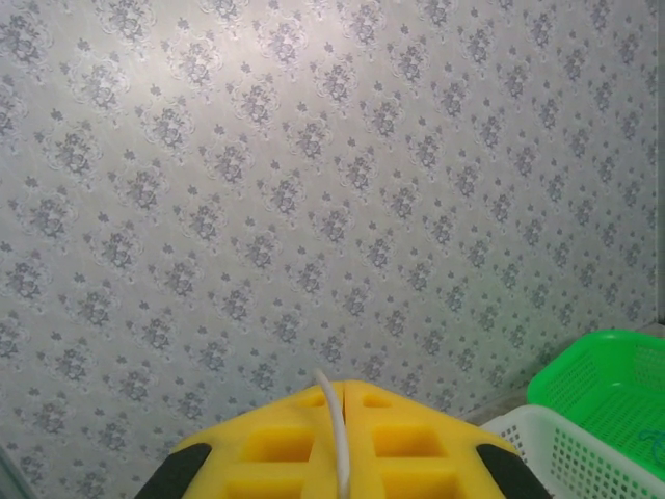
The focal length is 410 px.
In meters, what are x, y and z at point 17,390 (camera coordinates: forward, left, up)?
(0.540, 0.429, -0.188)

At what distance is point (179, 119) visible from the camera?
51.7 centimetres

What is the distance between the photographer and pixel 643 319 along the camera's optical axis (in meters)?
0.872

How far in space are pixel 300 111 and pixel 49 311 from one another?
1.393ft

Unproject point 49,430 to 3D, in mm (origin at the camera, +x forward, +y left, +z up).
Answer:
(565, 404, -253)

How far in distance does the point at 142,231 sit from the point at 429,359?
0.512 m

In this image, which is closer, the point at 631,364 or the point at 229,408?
the point at 229,408

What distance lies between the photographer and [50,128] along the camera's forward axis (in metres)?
0.479

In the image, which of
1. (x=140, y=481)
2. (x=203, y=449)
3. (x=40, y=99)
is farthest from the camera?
(x=140, y=481)

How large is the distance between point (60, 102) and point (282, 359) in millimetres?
453

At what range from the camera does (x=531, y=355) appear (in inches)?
31.44

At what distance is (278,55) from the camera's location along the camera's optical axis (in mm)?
534

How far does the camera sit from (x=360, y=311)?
66.2cm

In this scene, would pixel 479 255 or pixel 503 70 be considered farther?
pixel 479 255

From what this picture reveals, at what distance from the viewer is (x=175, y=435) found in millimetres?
621

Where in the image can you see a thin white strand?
[340,434]

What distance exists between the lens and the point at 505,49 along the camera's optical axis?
0.624 m

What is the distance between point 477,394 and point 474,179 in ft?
1.357
